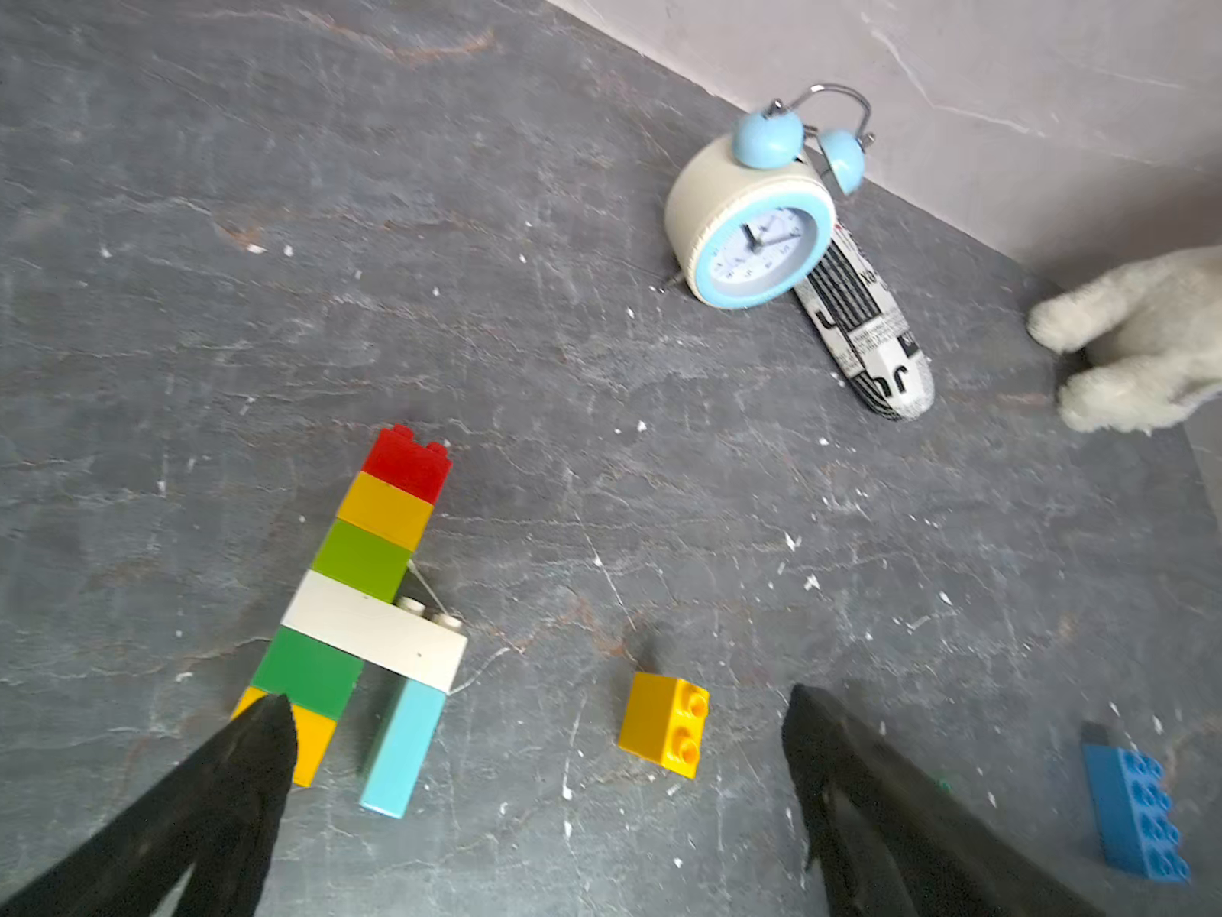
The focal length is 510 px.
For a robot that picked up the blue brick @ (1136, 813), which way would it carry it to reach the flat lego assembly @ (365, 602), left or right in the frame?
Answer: left
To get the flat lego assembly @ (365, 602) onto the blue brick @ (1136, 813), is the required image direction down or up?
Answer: down
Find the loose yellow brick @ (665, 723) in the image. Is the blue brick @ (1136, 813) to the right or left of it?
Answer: right
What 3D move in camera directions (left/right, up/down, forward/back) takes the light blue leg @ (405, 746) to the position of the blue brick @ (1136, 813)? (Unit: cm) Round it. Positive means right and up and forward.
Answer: 40, -11, 13
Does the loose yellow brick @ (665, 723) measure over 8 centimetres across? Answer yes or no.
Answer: no
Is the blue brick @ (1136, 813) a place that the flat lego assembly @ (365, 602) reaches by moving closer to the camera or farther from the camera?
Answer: farther
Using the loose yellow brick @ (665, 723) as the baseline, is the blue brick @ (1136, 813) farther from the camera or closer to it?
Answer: farther
